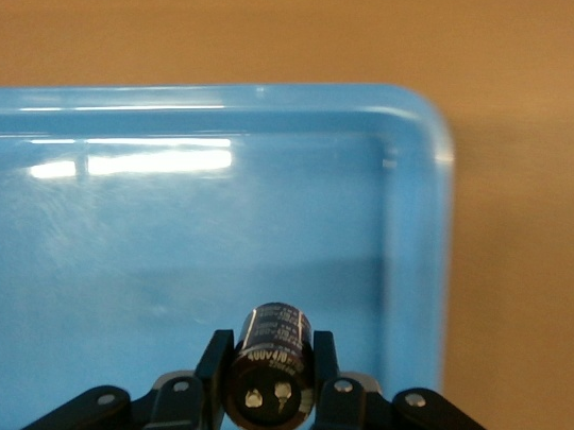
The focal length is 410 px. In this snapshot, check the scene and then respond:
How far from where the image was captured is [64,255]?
252 millimetres

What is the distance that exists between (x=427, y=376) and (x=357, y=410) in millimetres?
150

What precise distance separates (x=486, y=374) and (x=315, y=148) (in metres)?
0.183

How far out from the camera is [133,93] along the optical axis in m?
0.204

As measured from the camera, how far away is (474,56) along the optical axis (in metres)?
0.233

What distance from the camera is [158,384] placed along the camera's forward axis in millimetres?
127

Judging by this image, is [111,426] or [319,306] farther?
[319,306]

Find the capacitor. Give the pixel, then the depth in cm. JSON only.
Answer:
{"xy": [269, 381], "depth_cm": 12.9}

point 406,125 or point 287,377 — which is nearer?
point 287,377

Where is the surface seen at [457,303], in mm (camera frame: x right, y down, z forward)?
(107, 55, 255)

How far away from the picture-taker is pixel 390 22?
231 millimetres

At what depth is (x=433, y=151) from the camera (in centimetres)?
20.9

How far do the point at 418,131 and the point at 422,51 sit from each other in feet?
0.188

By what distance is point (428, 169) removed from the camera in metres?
0.214

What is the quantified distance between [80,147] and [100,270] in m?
0.075

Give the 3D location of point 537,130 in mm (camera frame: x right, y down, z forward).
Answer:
(148, -50, 238)

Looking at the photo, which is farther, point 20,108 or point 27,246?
point 27,246

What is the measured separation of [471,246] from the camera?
9.83 inches
